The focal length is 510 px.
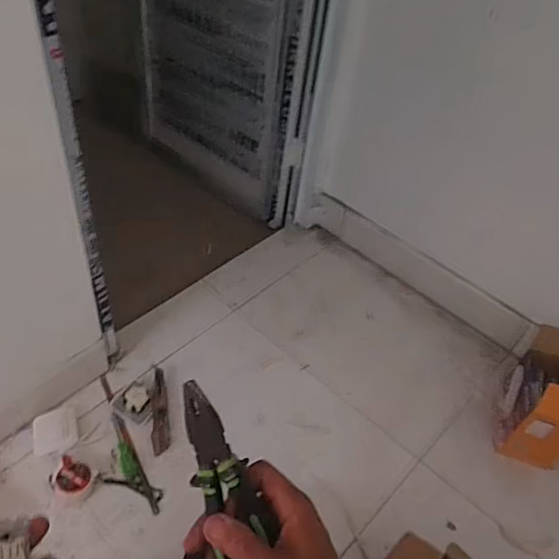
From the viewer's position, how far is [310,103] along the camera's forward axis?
120.7 cm

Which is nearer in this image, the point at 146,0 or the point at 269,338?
the point at 269,338

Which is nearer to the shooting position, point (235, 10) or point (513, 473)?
point (513, 473)

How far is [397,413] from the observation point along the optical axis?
1.020 metres

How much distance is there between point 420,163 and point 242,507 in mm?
962

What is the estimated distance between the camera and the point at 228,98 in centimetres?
133.9

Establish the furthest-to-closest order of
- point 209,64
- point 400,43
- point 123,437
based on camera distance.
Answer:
point 209,64
point 400,43
point 123,437

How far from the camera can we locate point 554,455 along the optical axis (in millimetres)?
1006

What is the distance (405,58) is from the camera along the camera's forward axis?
1027mm

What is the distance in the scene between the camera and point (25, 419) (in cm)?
95.6

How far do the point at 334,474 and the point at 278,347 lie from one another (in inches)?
10.61

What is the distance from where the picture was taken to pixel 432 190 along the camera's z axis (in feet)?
3.882

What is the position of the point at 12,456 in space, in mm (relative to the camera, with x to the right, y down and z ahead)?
(-488, 322, 897)

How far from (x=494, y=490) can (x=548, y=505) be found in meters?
0.095

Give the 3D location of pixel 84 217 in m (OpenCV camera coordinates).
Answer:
(-0.307, -0.097, 0.779)

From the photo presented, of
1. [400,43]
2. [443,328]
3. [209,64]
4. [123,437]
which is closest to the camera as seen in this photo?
[123,437]

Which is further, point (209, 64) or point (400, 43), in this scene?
point (209, 64)

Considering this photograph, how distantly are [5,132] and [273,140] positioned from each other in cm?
63.5

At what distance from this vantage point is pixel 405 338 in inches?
45.66

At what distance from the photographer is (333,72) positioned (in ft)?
3.738

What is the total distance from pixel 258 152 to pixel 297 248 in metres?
0.273

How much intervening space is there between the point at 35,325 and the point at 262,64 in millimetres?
765

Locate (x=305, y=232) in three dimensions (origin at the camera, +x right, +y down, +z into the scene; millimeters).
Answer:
(66, -127, 1394)
